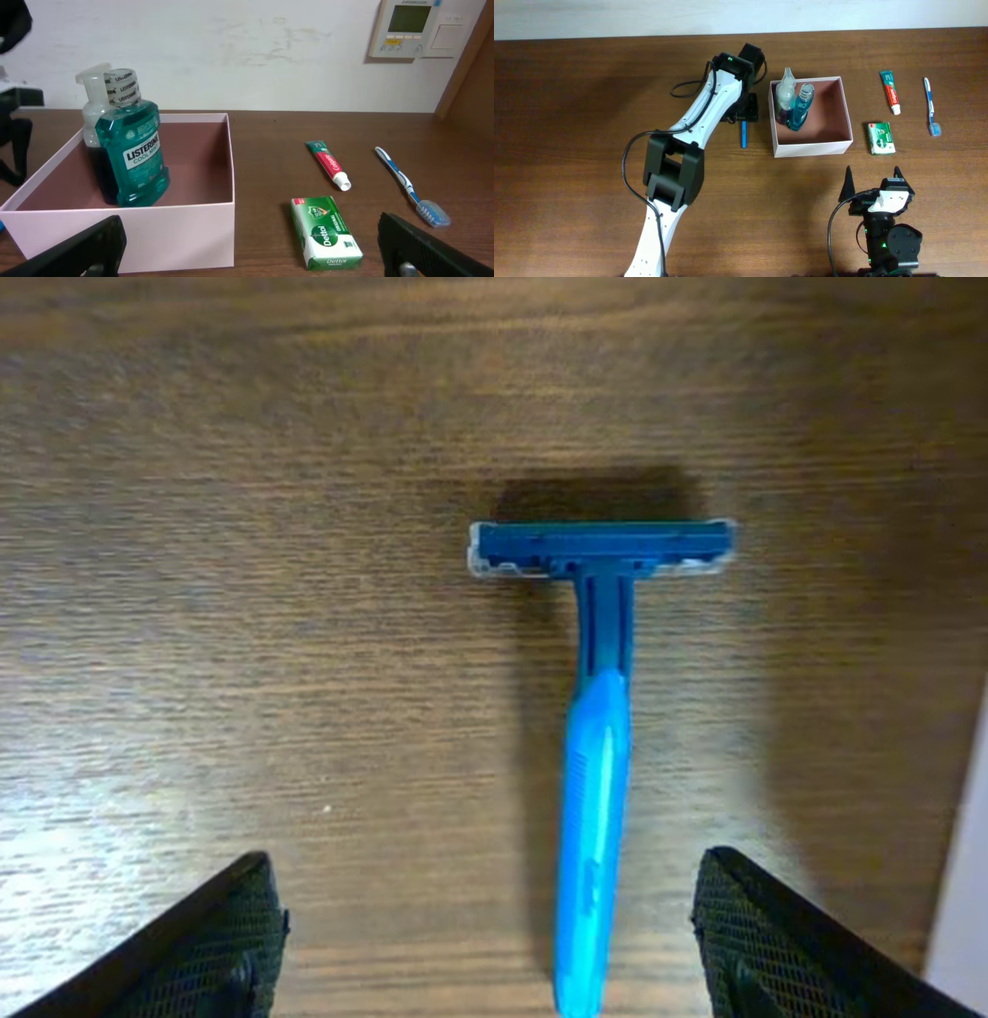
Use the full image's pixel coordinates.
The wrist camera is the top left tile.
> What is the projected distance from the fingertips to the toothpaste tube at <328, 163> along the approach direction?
28.1cm
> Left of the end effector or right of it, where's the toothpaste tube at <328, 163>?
Right
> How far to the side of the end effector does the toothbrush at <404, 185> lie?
Right: 24.2cm
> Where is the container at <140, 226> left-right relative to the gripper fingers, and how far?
Left: 9.1cm
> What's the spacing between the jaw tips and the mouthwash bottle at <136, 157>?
22.6cm
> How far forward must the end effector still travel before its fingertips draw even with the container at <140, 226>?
9.1cm
